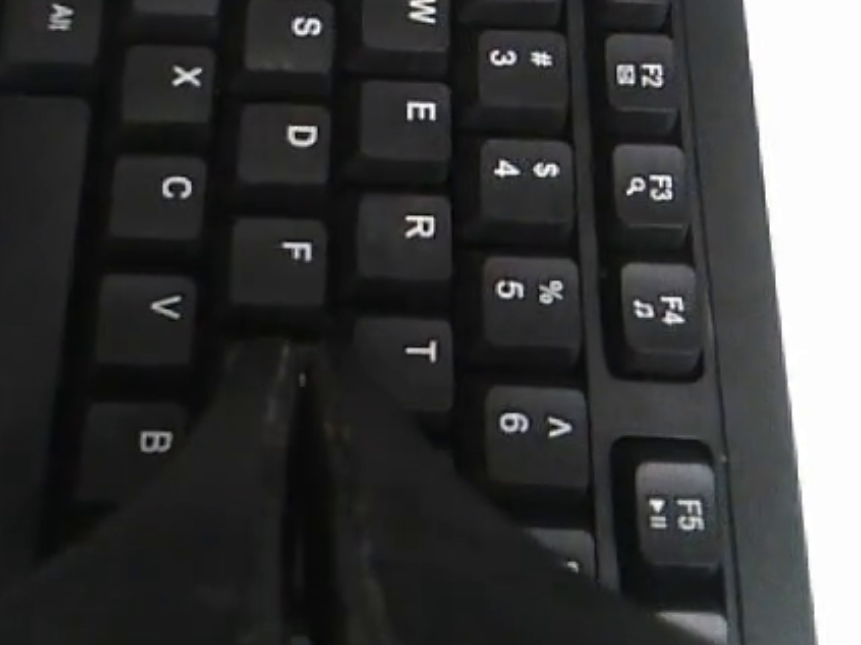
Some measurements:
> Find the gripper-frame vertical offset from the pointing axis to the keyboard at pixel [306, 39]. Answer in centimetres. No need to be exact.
4cm up
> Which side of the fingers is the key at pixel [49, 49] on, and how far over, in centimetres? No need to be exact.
4cm to the left
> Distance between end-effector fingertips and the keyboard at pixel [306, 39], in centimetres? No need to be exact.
7cm
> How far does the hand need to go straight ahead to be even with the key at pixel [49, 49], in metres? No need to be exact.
0.06m
